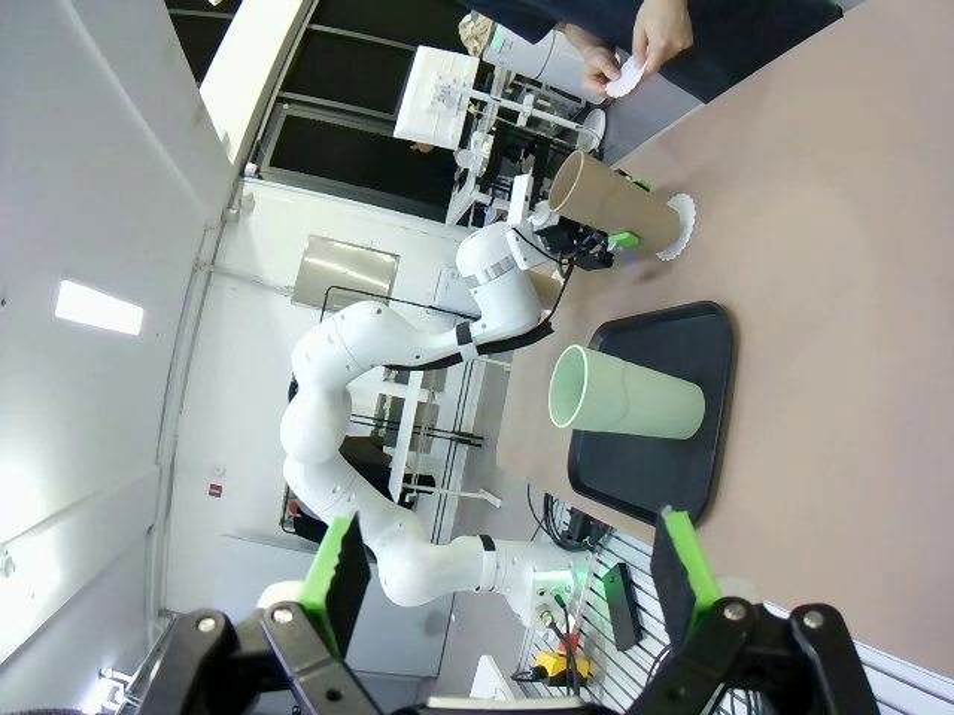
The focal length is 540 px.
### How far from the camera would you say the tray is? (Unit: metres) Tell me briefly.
0.664 m from the camera.

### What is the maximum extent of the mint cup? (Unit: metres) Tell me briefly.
Roughly 0.174 m.

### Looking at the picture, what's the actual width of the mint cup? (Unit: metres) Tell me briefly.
Somewhere near 0.070 m.

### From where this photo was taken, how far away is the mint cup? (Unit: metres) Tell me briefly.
Looks like 0.510 m.

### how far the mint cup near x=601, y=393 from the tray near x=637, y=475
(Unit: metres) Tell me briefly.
Approximately 0.210 m.

